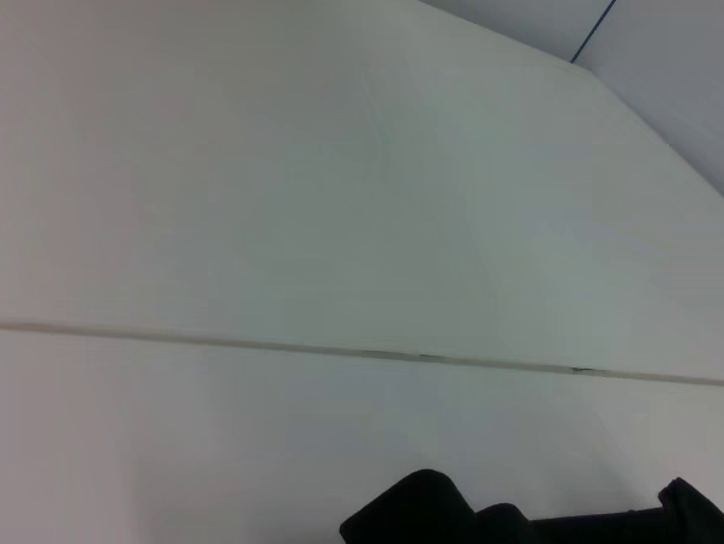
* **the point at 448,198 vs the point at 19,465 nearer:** point at 19,465
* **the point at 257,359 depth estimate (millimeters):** 297
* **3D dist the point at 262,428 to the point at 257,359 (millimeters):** 34
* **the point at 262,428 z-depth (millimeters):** 272
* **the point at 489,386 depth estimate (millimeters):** 359
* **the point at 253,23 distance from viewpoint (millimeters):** 577
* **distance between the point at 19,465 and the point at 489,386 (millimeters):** 217
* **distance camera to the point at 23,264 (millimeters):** 277
